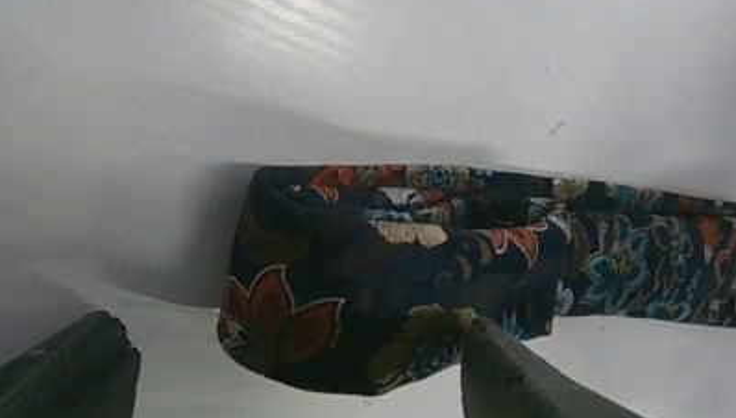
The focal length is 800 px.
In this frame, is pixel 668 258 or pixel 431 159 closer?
pixel 431 159

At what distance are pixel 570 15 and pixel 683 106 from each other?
81 millimetres

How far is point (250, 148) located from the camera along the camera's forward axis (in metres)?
0.161

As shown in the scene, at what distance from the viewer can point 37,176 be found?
133 mm

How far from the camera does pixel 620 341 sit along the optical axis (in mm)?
300

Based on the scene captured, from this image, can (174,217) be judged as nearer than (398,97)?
Yes

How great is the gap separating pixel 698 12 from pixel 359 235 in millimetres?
180

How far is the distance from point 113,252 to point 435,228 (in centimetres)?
6.1

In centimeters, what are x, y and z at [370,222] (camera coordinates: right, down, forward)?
(0.0, 0.3, 14.4)

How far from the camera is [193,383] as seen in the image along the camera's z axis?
0.168m

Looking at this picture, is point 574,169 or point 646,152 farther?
point 646,152

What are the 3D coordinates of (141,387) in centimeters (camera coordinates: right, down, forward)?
(-4.6, 3.6, 15.9)

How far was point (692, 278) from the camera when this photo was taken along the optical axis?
285mm

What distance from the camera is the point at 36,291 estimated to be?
0.138 meters

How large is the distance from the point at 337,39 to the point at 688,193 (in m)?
0.185

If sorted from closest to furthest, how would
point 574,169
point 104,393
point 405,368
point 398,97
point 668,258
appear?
point 104,393 → point 405,368 → point 398,97 → point 574,169 → point 668,258

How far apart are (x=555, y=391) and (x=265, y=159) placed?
0.273ft

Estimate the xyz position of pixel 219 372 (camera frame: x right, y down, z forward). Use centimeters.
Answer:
(-3.3, 3.6, 17.2)

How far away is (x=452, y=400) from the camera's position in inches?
9.35

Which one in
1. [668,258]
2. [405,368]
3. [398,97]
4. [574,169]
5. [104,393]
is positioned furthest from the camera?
[668,258]

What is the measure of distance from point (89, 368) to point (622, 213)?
17.7 centimetres

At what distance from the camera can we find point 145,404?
0.528ft

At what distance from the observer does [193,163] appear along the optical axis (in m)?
0.153
